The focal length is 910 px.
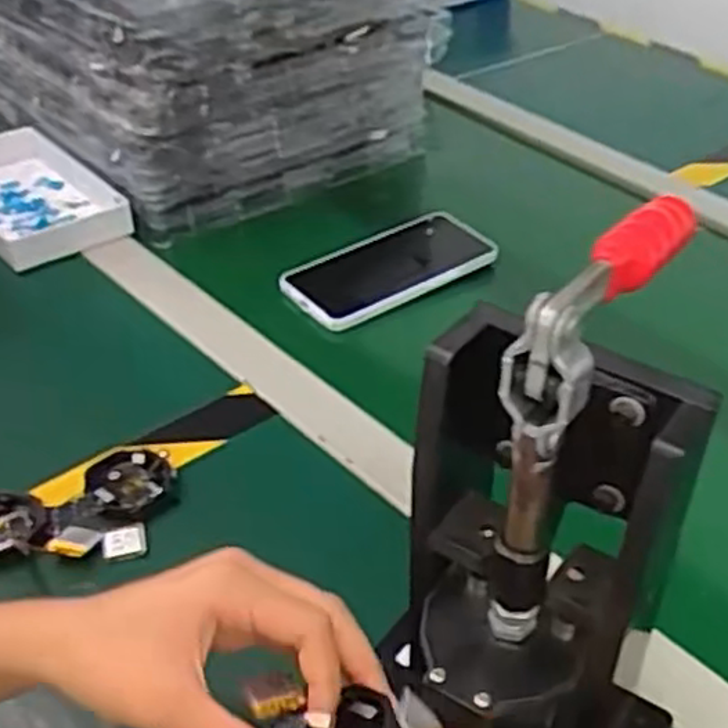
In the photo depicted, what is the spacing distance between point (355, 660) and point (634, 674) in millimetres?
143

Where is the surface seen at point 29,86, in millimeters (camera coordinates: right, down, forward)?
(-278, -230, 848)

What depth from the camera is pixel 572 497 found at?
33.2cm

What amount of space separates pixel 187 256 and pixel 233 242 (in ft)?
0.138

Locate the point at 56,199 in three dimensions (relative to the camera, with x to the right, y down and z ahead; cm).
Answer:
(-25.3, -13.3, 82.2)

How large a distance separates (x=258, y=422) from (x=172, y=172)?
0.271 m

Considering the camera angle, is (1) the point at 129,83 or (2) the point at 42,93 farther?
(2) the point at 42,93

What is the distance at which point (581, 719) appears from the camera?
395 millimetres

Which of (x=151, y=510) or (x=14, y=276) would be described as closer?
(x=151, y=510)

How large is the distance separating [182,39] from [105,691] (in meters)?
0.521

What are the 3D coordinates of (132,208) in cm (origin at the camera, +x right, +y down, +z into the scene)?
(-18.1, -12.1, 77.6)

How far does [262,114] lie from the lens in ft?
2.565

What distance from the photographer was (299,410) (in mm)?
605

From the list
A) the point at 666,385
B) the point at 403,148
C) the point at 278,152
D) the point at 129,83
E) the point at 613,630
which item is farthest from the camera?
the point at 403,148

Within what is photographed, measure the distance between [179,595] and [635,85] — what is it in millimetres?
928

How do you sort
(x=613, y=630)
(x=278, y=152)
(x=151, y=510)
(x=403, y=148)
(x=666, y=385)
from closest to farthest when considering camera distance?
(x=666, y=385)
(x=613, y=630)
(x=151, y=510)
(x=278, y=152)
(x=403, y=148)

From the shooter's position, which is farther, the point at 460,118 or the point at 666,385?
the point at 460,118

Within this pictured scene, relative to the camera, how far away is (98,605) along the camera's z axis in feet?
1.183

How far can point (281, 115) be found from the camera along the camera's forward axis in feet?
2.584

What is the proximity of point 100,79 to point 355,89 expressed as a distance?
0.205m

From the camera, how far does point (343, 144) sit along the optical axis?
0.848 meters

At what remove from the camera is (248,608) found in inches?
13.83

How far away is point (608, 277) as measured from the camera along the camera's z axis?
285 millimetres
